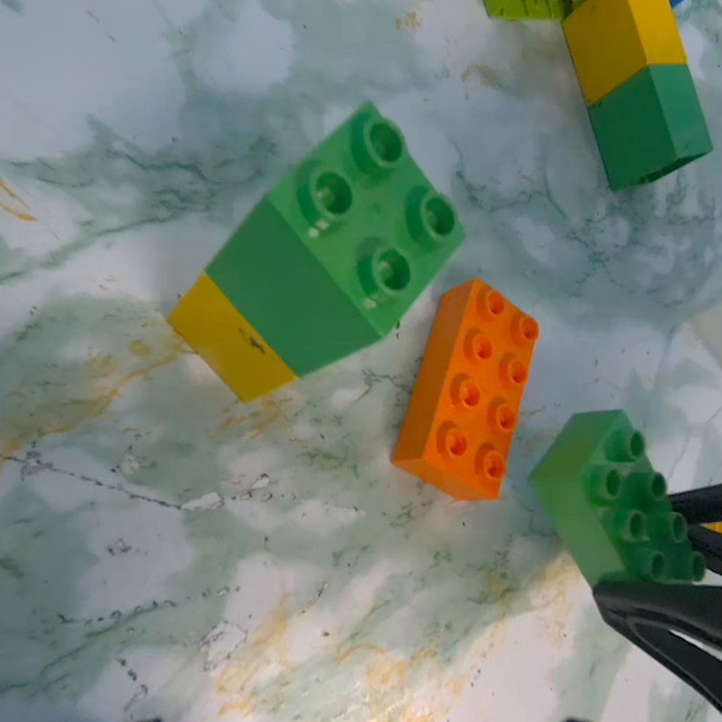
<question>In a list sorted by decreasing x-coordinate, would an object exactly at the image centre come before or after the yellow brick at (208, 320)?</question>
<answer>before</answer>
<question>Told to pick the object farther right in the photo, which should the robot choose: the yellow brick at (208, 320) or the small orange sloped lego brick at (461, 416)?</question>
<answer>the small orange sloped lego brick</answer>
